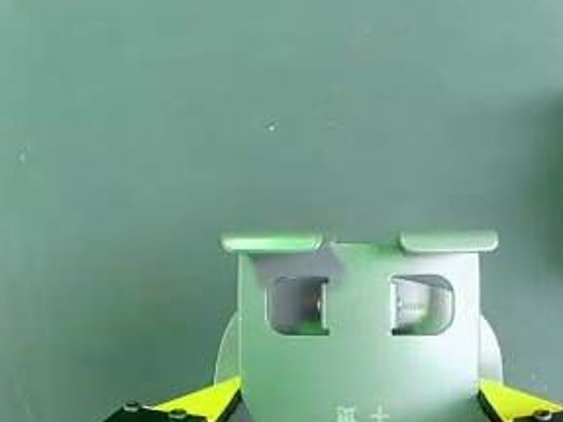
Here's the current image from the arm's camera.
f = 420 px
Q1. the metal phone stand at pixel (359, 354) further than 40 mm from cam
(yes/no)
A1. Yes

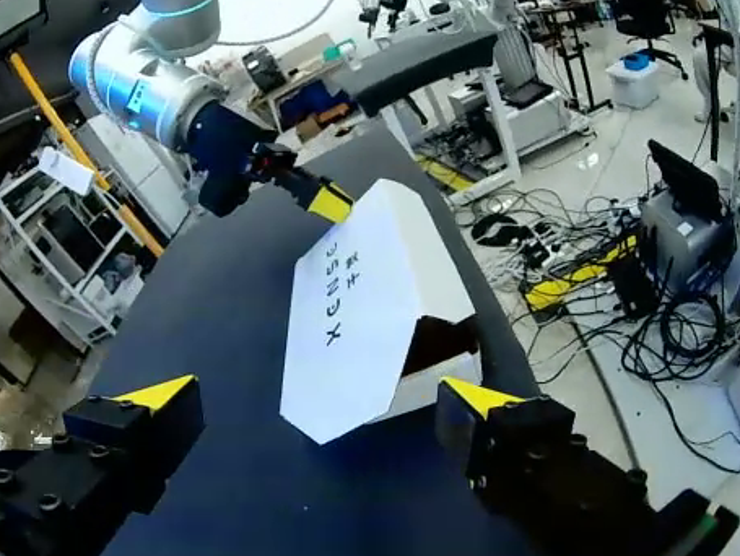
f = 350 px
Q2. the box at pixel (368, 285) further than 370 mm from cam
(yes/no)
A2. No

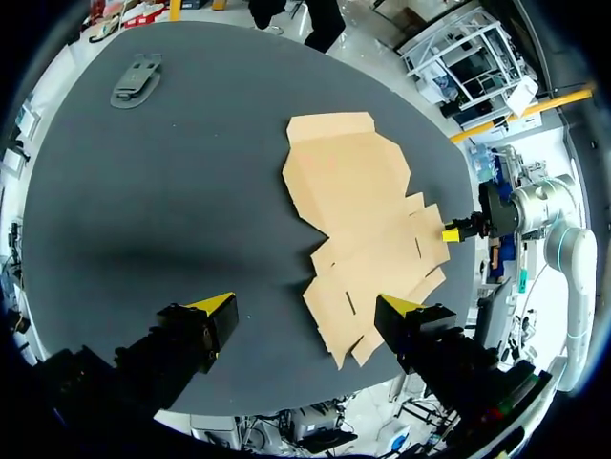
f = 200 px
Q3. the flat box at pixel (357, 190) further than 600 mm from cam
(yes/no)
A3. No

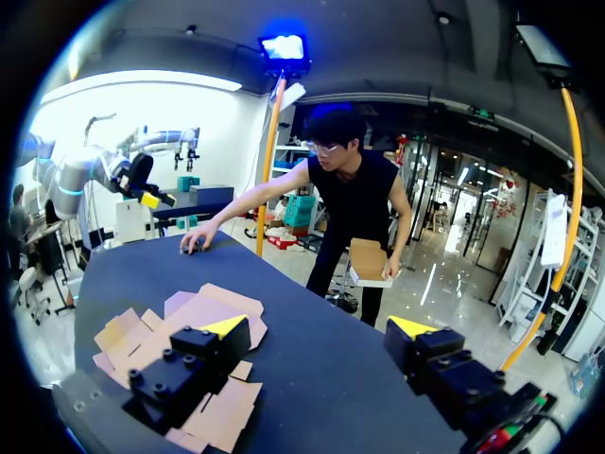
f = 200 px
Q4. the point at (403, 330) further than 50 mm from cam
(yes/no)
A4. Yes

